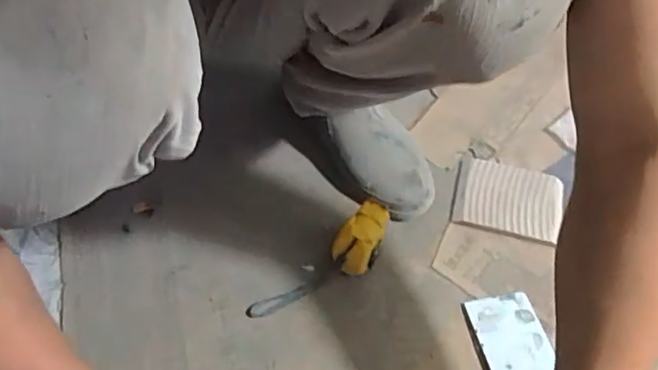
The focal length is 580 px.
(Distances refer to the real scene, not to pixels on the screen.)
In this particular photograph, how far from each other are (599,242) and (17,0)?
14.52 inches

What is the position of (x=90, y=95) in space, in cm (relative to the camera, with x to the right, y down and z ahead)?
(-9.6, -3.6, 23.4)

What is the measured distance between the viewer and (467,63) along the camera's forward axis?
333 millimetres

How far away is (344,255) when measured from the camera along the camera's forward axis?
2.000ft

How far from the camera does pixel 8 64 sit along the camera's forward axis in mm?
220

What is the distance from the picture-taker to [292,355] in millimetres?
583

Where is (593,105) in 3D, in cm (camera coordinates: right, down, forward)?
(17.7, -5.3, 39.0)

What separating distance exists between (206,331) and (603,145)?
0.409 metres

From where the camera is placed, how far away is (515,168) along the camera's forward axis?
0.732m

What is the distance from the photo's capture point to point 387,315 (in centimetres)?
61.4

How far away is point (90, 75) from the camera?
23.0cm

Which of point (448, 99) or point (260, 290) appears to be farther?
point (448, 99)

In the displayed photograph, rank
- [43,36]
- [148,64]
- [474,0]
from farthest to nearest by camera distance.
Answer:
[474,0] > [148,64] > [43,36]

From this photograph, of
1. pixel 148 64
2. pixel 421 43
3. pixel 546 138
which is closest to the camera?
pixel 148 64

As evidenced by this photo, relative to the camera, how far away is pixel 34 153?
241 millimetres

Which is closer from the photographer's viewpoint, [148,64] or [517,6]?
[148,64]

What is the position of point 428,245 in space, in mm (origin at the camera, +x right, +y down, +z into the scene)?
(114, 69, 665)

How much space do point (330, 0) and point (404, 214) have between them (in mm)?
376

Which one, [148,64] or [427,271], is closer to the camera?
[148,64]

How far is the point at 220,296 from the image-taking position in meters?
0.616

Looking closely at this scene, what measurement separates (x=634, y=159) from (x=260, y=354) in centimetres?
38.4

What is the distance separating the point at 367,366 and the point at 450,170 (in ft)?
0.913

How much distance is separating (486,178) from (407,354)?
25.9cm
